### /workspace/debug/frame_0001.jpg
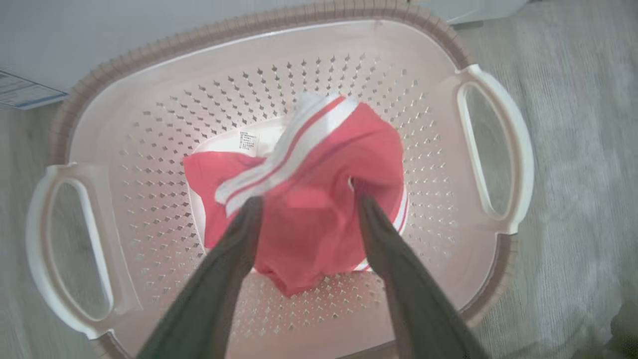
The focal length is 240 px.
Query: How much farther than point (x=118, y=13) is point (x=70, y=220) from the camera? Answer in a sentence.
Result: Point (x=70, y=220) is 3.2 centimetres farther back.
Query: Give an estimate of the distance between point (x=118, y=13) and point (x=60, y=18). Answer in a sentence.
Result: They're about 4.4 centimetres apart.
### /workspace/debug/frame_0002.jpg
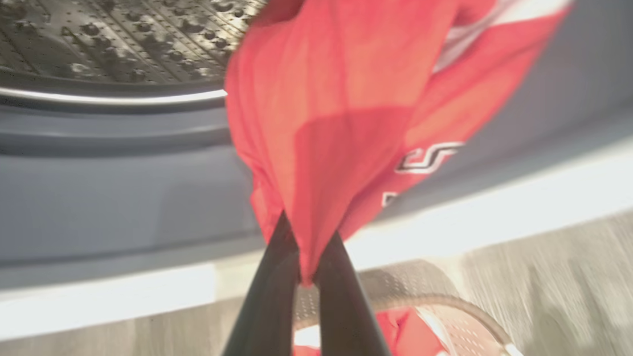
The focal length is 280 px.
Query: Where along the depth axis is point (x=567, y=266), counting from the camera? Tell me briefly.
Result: 42.8 centimetres.
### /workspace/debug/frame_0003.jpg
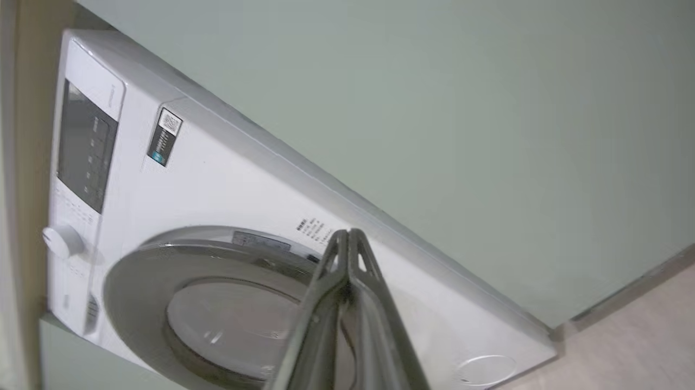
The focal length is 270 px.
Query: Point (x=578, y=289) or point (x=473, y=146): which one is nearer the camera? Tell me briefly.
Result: Point (x=473, y=146).
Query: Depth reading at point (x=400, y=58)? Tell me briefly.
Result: Approximately 26.0 centimetres.
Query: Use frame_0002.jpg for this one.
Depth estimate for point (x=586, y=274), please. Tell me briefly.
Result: Roughly 42.3 centimetres from the viewpoint.
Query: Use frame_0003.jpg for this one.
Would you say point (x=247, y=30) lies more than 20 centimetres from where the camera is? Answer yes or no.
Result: yes
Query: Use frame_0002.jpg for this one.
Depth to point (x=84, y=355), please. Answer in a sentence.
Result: I'd estimate 42.1 centimetres.
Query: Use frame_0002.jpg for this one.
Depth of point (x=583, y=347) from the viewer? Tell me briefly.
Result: Estimated at 38.8 centimetres.
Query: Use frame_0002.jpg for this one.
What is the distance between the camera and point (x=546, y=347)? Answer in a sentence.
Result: Point (x=546, y=347) sits about 39.1 centimetres away.
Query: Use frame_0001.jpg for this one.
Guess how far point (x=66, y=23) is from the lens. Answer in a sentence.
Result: The depth is 17.9 centimetres.
